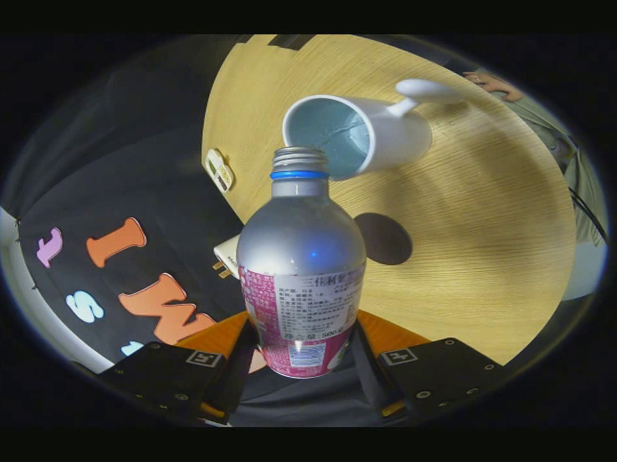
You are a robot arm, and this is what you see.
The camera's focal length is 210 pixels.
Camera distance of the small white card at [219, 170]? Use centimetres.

The depth is 46.3 cm.

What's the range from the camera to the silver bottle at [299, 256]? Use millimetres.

About 81 mm from the camera.

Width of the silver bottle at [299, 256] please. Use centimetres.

About 6.0 cm across.

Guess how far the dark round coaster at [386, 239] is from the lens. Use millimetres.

Somewhere near 236 mm.

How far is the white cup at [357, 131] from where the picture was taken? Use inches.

I'd say 5.9 in.

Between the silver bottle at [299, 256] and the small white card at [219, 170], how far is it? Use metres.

They're about 0.469 m apart.

